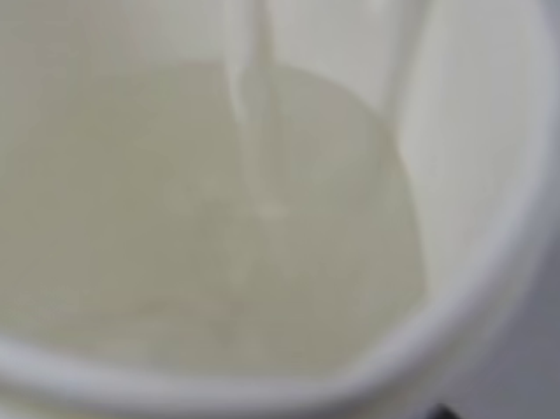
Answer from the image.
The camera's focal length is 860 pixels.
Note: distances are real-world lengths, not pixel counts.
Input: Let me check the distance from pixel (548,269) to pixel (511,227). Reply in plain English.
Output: ~12 millimeters
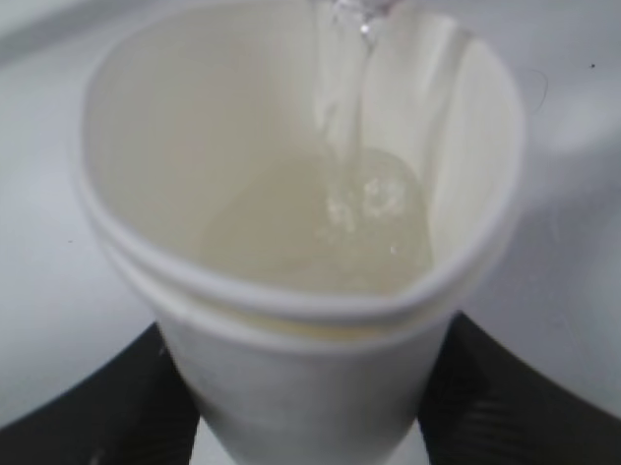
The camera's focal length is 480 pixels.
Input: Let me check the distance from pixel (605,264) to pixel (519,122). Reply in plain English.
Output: ~75 millimeters
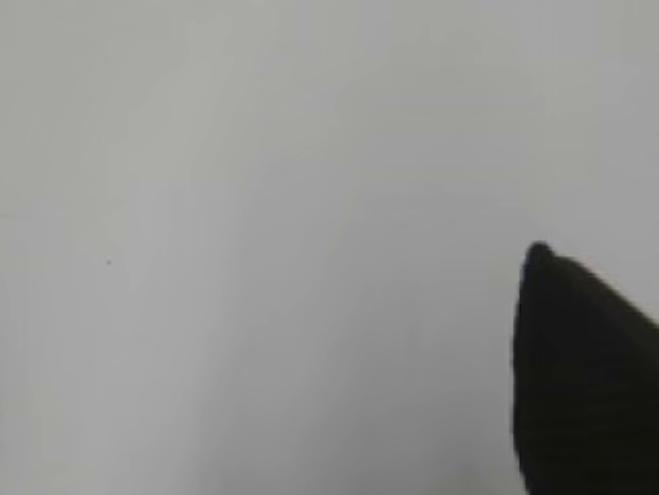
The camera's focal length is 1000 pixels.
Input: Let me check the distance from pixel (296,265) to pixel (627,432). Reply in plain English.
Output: ~259 millimeters
